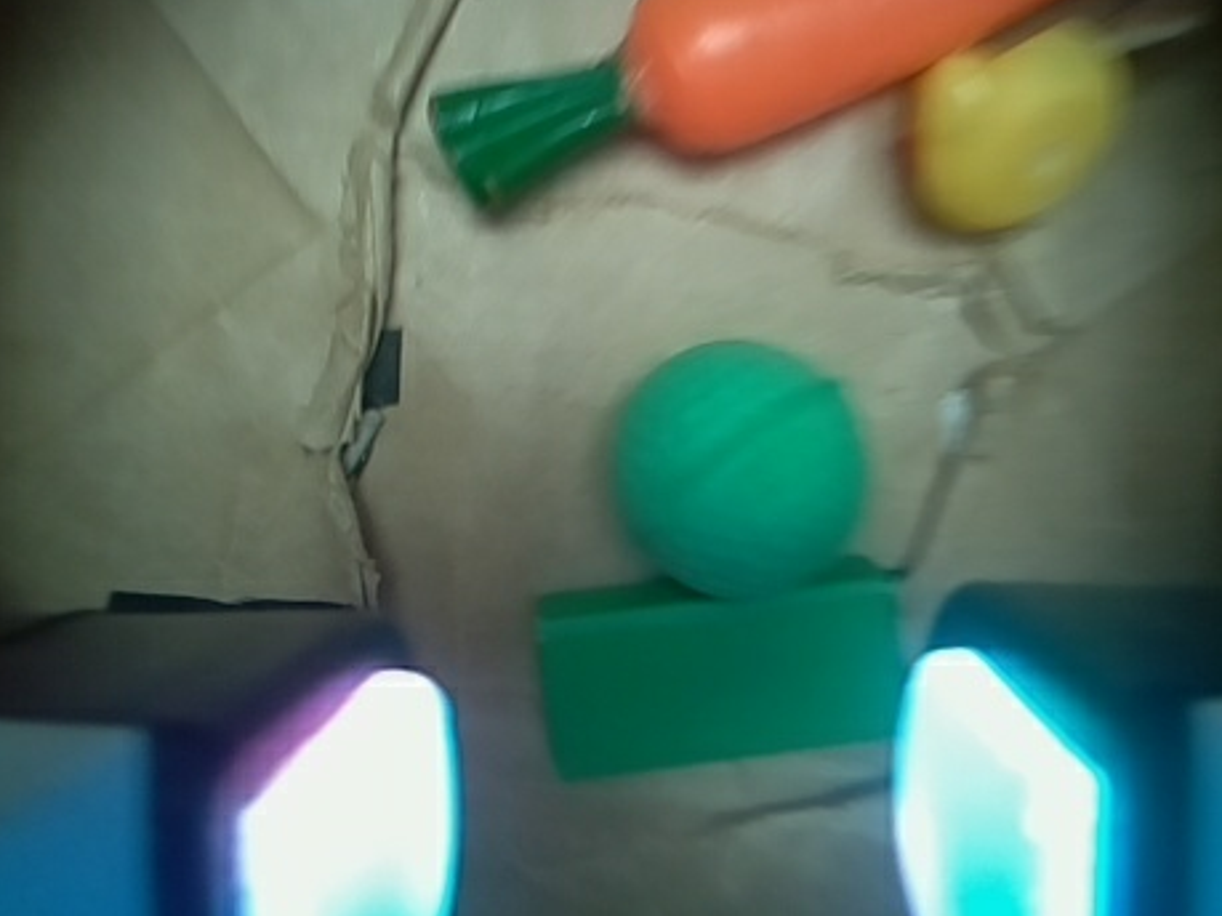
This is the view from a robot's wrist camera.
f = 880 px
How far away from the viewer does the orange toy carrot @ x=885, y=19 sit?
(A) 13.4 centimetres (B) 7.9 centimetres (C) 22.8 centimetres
A

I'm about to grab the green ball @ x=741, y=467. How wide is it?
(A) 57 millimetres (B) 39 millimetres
B

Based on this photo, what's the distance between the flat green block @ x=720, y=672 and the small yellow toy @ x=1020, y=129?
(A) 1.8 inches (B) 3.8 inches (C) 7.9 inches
B

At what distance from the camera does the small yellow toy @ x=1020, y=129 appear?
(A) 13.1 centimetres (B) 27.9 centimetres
A

